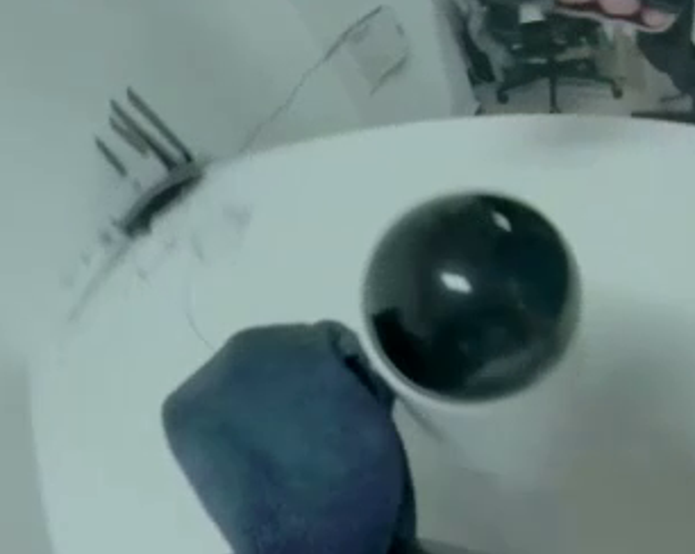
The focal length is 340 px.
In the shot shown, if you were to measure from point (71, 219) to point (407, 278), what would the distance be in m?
0.871

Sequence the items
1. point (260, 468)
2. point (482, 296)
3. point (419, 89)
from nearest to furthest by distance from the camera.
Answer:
point (260, 468), point (482, 296), point (419, 89)

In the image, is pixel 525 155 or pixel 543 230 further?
pixel 525 155

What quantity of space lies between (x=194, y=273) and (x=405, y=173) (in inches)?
10.40

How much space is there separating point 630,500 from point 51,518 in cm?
48.3

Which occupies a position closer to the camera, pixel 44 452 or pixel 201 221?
pixel 44 452

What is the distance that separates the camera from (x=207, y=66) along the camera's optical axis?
2.736 ft

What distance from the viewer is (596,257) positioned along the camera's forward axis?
19.3cm

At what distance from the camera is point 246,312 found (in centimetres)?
30.2

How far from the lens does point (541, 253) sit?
0.093 m

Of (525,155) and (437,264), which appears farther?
(525,155)

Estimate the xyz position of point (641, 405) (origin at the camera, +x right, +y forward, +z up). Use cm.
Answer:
(14.4, 12.9, -5.2)

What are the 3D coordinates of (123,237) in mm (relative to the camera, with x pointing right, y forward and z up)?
(-444, 632, 100)

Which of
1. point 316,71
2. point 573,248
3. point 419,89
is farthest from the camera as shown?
point 419,89

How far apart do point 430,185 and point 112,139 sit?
778 mm

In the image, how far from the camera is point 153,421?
0.844ft

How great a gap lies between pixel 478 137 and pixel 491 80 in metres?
1.678

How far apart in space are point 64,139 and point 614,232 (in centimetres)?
94.8

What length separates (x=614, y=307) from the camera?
168mm

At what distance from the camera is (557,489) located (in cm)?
12.1

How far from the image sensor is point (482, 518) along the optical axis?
0.408 feet

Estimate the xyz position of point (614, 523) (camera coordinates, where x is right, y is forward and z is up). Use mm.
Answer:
(119, 100, -97)

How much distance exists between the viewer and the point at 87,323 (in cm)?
48.1
